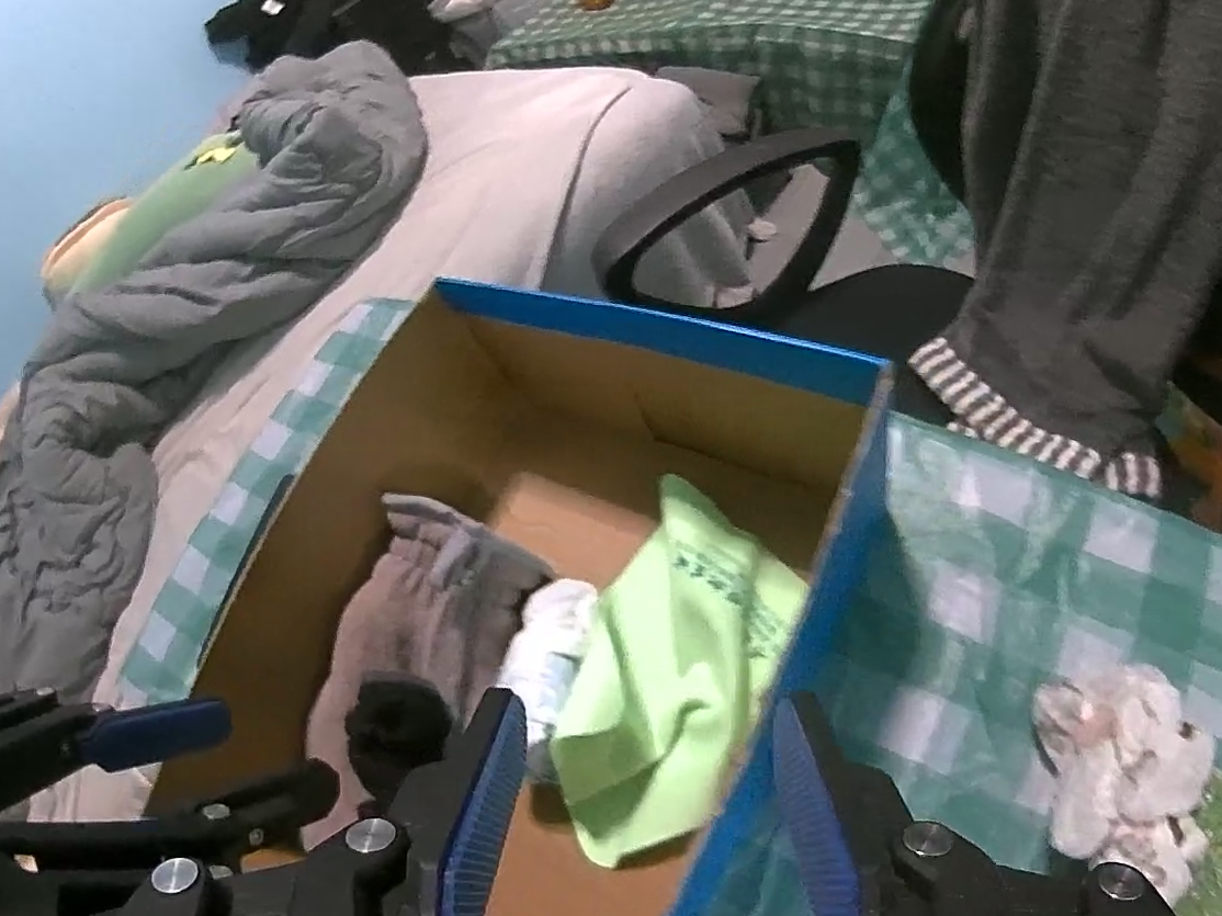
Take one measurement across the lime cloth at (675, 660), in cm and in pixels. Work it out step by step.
True span ≈ 16.7 cm
Edge pixels: (587, 856), (736, 528)
Apparent span = √((736 − 587)² + (856 − 528)²) = 360 px
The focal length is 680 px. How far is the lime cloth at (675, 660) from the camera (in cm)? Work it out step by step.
Depth = focal length × true span ÷ apparent span = 680 × 16.7 ÷ 360 = 31.5 cm
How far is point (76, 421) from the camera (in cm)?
83.0
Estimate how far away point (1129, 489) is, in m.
0.447
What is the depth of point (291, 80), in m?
0.928
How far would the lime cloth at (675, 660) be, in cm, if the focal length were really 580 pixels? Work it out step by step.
Depth = focal length × true span ÷ apparent span = 580 × 16.7 ÷ 360 = 26.9 cm
